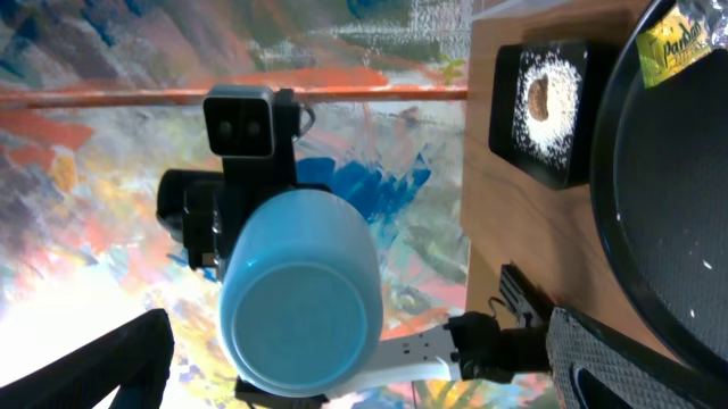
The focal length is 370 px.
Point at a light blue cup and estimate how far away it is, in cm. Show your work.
Location: (302, 293)
Edges: (222, 290), (380, 296)
Apparent size = sqrt((380 - 222)^2 + (296 - 290)^2) = 158 px
Actual size: about 5.7 cm
Distance = focal length * actual size / apparent size = 370 * 5.7 / 158 = 13.3 cm
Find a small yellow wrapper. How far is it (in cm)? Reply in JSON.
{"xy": [673, 44], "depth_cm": 32.2}
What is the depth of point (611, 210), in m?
0.414
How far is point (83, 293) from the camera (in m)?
1.114
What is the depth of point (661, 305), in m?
0.355
